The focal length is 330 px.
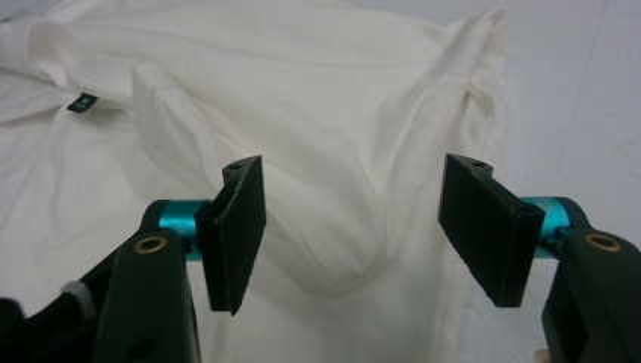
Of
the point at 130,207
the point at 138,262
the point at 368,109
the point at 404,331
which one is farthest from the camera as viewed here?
the point at 368,109

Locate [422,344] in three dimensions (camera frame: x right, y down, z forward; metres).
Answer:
(0.036, 0.057, 0.114)

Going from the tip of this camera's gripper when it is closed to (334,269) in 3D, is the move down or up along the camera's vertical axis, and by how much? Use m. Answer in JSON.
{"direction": "down", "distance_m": 0.028}

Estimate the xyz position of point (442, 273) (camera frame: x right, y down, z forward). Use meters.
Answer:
(0.048, 0.036, 0.128)

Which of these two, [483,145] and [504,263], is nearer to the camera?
[504,263]

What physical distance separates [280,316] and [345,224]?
0.138 ft

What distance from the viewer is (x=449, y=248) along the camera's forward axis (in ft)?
0.44

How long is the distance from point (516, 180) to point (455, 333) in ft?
0.26

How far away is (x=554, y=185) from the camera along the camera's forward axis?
0.15 meters

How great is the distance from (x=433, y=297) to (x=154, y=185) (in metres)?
0.14

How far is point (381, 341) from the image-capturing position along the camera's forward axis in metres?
0.12

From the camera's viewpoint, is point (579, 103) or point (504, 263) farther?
point (579, 103)

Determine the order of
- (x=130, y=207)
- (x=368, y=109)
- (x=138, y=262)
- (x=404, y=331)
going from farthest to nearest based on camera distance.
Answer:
1. (x=368, y=109)
2. (x=130, y=207)
3. (x=404, y=331)
4. (x=138, y=262)

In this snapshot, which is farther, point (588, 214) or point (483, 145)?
point (483, 145)

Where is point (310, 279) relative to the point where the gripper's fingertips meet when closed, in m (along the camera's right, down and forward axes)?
(-0.013, 0.032, 0.017)

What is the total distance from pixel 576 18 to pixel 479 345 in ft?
0.79

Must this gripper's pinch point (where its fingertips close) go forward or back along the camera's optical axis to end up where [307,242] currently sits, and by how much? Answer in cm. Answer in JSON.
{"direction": "forward", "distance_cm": 2.3}

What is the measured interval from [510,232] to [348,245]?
7.1 centimetres

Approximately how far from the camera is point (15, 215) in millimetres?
167

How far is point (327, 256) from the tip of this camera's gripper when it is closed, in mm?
31

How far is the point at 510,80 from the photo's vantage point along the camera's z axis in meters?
0.20

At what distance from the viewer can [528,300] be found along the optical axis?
0.12 m

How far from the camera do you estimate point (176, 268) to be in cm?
6.0

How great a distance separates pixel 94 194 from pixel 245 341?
0.375 feet

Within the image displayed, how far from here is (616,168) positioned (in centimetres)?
14.9

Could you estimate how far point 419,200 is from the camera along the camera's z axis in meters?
0.14

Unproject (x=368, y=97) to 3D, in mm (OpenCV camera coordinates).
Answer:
(28, -48, 191)
